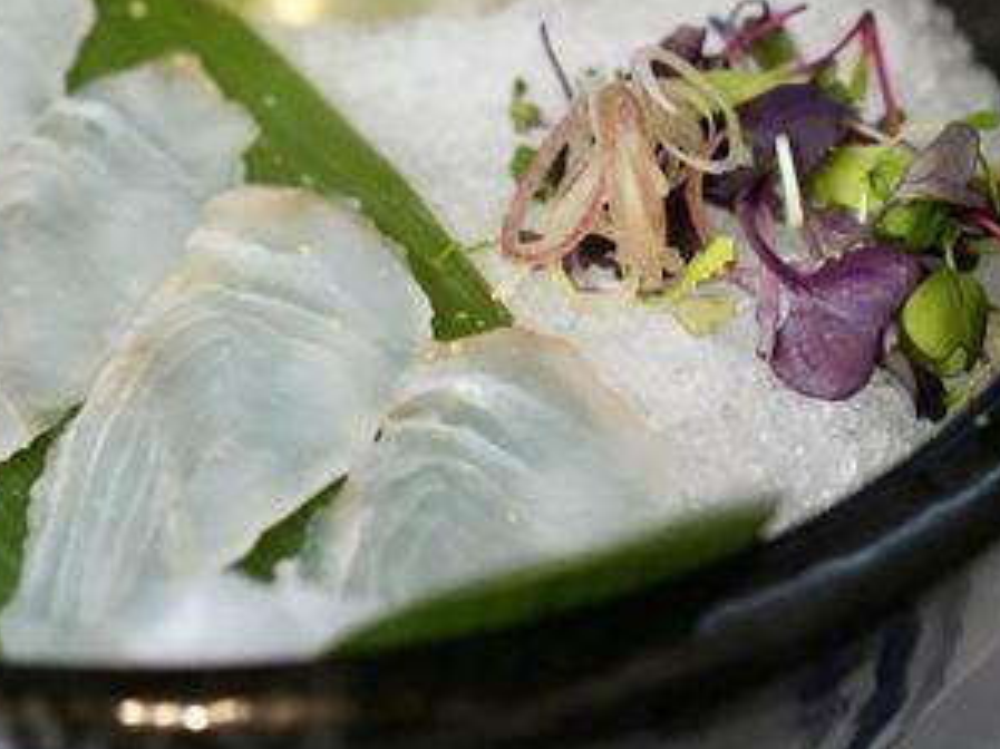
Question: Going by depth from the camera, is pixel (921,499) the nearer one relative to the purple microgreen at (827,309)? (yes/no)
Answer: yes

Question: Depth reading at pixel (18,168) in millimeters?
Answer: 430

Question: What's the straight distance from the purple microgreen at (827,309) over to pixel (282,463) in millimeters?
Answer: 67

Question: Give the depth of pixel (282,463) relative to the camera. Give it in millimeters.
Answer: 391

